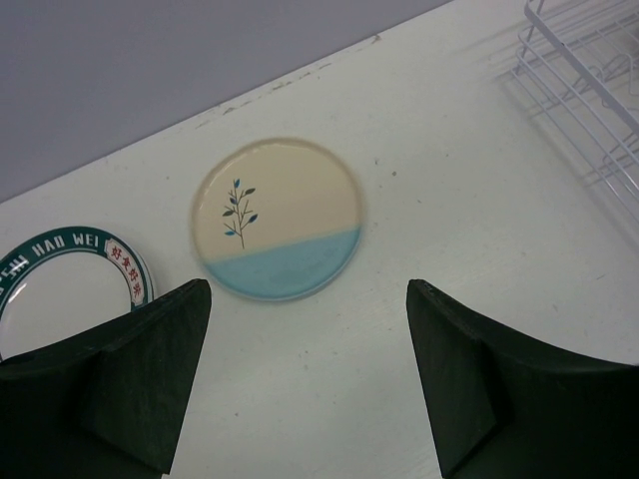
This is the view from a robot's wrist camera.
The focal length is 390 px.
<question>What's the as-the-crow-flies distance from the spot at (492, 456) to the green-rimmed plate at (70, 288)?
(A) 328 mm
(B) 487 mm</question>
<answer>B</answer>
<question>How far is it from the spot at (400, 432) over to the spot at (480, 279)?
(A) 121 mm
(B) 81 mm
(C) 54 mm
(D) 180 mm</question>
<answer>D</answer>
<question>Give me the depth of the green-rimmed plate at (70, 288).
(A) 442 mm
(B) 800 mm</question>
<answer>A</answer>
